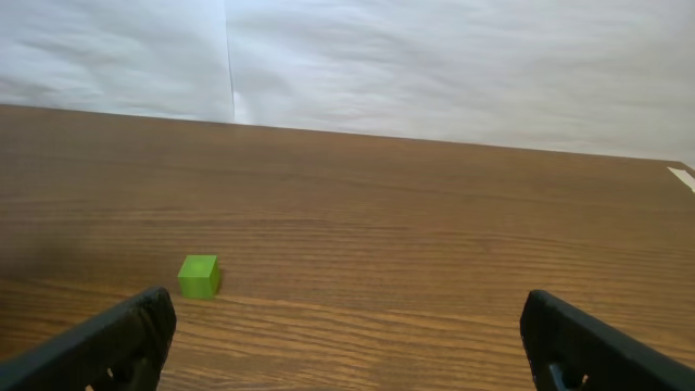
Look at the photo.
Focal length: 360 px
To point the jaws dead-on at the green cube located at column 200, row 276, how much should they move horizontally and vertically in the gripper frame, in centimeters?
12.6 cm left, 12.5 cm down
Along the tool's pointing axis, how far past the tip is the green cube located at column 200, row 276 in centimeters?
roughly 15.7 cm
